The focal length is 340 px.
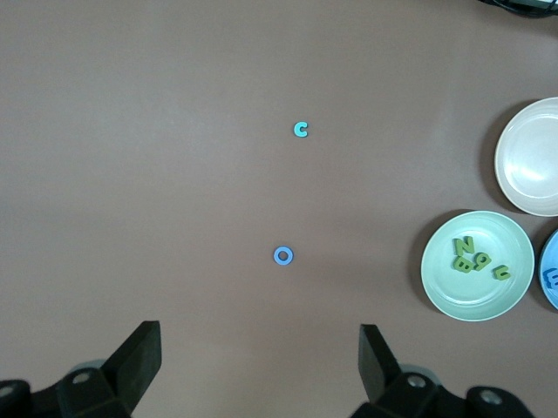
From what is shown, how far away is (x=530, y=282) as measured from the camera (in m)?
0.587

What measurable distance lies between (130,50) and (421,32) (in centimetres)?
48.6

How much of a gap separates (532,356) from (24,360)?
0.942m

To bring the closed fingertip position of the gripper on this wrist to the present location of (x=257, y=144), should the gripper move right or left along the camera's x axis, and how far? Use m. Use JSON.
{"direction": "left", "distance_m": 0.031}

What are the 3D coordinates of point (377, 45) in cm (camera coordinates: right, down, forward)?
(16.1, -27.9, 56.1)

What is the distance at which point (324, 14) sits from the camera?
55.4 cm

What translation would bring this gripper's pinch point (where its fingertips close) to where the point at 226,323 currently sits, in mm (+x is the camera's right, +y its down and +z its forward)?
(-91, 140, 450)

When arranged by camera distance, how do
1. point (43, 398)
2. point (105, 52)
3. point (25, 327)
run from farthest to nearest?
point (25, 327) > point (105, 52) > point (43, 398)

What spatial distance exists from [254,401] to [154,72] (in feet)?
2.018

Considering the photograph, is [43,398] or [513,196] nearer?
[43,398]

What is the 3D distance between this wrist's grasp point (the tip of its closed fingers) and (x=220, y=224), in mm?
442

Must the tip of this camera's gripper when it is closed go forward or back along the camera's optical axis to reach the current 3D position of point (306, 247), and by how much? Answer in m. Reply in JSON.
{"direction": "forward", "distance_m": 0.435}

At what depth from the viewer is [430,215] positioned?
0.595 m

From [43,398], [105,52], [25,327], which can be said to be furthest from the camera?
[25,327]

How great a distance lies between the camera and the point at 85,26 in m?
0.552

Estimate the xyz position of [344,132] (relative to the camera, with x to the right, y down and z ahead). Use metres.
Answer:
(0.108, -0.137, 0.577)

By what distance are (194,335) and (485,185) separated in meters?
0.585

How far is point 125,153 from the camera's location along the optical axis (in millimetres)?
577

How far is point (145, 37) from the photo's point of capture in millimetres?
555

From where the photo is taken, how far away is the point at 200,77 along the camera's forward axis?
0.564m

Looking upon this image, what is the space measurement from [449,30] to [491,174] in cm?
25.4

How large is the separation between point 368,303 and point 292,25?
19.62 inches

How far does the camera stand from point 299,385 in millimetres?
629

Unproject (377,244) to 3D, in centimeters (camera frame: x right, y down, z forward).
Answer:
(17.1, 5.6, 60.0)

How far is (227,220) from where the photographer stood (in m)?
0.592

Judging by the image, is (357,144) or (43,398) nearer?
(43,398)

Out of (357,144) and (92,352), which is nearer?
(357,144)
